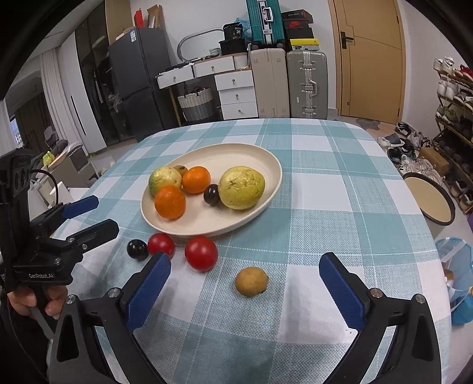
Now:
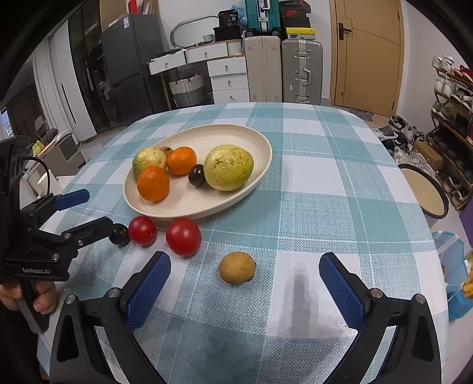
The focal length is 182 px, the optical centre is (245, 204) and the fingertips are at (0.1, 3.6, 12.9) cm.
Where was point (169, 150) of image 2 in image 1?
[183, 169]
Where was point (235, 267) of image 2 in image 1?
[250, 281]
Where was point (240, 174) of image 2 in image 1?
[253, 194]
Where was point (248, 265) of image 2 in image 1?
[262, 279]
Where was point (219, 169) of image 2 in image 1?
[234, 190]
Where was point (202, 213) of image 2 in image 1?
[218, 231]
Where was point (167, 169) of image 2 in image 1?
[182, 188]
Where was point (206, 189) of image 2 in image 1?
[220, 207]
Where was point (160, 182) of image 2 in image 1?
[177, 201]
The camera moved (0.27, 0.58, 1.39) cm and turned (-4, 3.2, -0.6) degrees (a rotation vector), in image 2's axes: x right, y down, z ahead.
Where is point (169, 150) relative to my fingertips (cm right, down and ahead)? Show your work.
Same point in image 1: (183, 169)
Lens distortion: small
Without the rotation = (183, 169) rotated by (4, -3.2, 0.6) degrees = (171, 154)
Parallax in y = 154 - 150 = 4 px, too small to triangulate
Depth: about 24.3 cm
Right of the camera: about -11.1 cm
Down from the camera: about -7.9 cm
Offset = (right, down, depth) - fingertips = (-11.1, -7.9, 24.3) - (0.1, 3.6, 12.9) = (-11.2, -11.5, 11.4) cm
Between the fingers? no
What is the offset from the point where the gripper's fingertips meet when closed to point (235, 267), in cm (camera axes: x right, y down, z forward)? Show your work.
Same point in image 1: (250, 281)
Lens distortion: small
Without the rotation = (250, 281) rotated by (4, -3.2, 0.6) degrees = (239, 266)
Parallax in x = 239 - 235 = 4 px, too small to triangulate
Depth: about 11.8 cm
Right of the camera: about -0.7 cm
Down from the camera: about 4.3 cm
Offset = (right, down, depth) - fingertips = (-0.7, 4.3, 11.8) - (0.1, 3.6, 12.9) = (-0.8, 0.7, -1.1) cm
Between the fingers? yes
